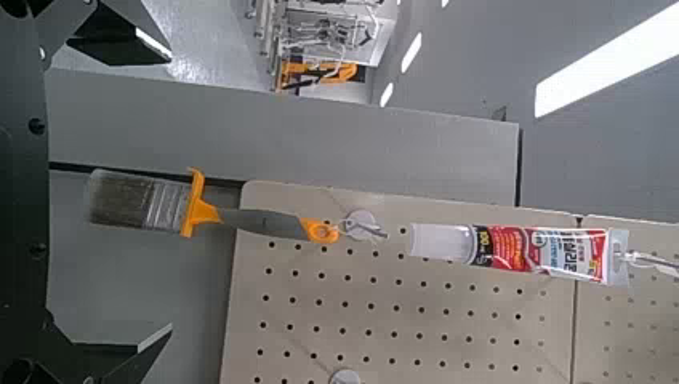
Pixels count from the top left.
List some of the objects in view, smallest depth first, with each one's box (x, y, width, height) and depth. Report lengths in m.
1. metal pegboard hook: [340, 210, 49, 35], 0.367 m
2. beige pegboard: [221, 182, 354, 202], 0.377 m
3. beige pegboard: [573, 216, 106, 168], 0.407 m

